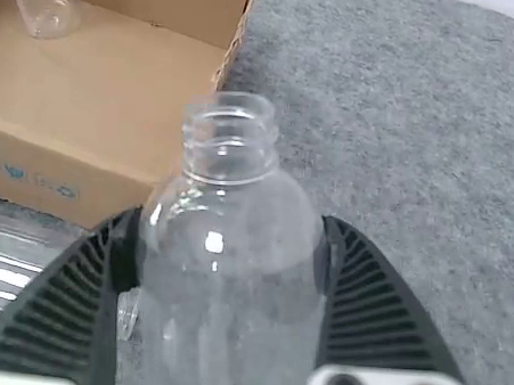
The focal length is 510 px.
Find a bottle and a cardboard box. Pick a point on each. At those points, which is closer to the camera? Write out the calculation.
Bottle: pixel (233, 246), depth: about 10.9 cm
Cardboard box: pixel (63, 127), depth: about 25.1 cm
Compare the depths: 10.9 < 25.1
Closer to the camera: bottle
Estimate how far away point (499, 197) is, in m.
0.270
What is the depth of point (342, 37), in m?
0.327
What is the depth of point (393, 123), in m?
0.289
